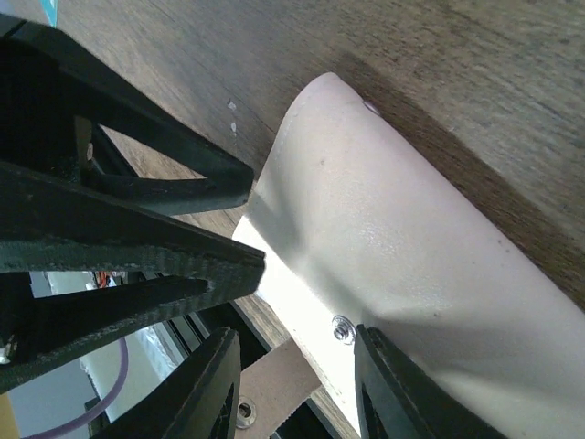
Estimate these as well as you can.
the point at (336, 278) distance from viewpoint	9.6 cm
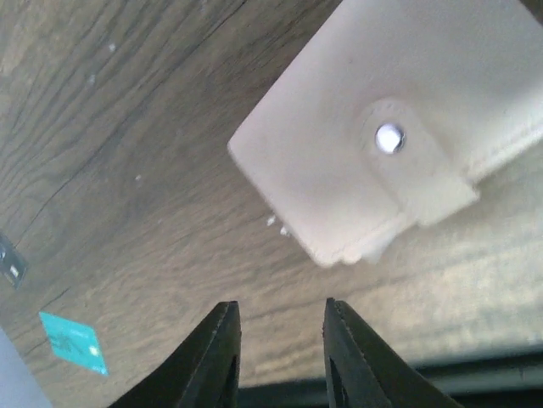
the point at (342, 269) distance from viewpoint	16.1 cm
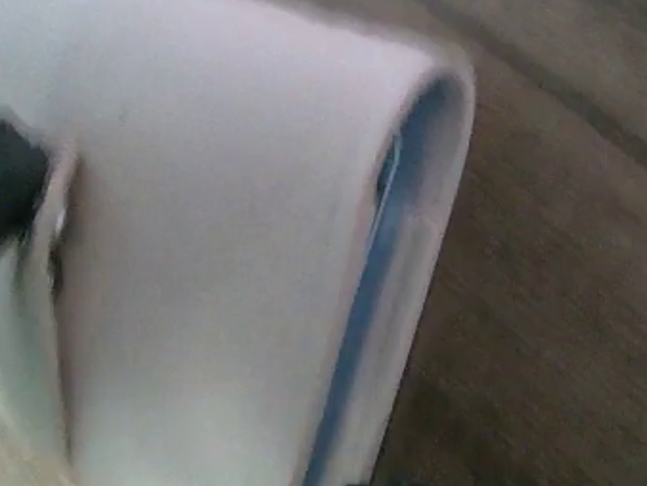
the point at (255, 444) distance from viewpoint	9.7 cm
